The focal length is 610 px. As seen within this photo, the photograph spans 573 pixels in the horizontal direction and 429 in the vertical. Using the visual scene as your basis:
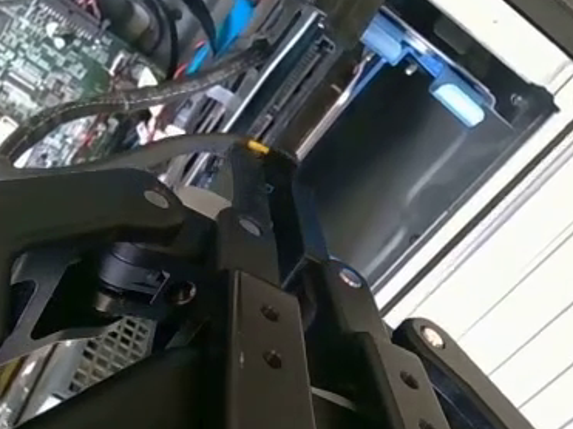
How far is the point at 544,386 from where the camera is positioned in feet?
1.389

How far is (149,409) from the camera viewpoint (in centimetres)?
7.6

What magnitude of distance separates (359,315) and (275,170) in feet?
0.191

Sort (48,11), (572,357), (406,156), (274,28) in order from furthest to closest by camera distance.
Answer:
(572,357), (48,11), (406,156), (274,28)

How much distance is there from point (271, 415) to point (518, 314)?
35.5 cm

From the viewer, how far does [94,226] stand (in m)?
0.095

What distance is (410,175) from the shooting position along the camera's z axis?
0.764ft

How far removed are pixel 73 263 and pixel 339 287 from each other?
0.052 metres

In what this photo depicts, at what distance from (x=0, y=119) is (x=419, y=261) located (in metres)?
0.236

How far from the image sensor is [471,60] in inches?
6.96

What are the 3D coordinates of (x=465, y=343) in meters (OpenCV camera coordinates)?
(0.116, 0.084, 0.406)

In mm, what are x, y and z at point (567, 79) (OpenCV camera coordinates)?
(73, -35, 165)

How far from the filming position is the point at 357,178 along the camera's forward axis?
0.898 feet

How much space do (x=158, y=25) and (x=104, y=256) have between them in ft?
0.743

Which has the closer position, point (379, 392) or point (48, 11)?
point (379, 392)

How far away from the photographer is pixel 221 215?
0.123m

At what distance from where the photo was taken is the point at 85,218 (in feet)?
0.310

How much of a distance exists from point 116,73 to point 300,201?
7.66 inches

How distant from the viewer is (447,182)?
20.5cm

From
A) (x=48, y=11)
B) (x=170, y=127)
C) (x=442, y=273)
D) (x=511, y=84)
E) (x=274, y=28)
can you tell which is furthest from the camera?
(x=442, y=273)

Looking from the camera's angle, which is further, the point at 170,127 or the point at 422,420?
the point at 170,127

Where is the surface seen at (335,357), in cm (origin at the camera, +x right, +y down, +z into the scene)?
(0.9, 2.5, 10.9)

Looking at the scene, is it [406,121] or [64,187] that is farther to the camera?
[406,121]
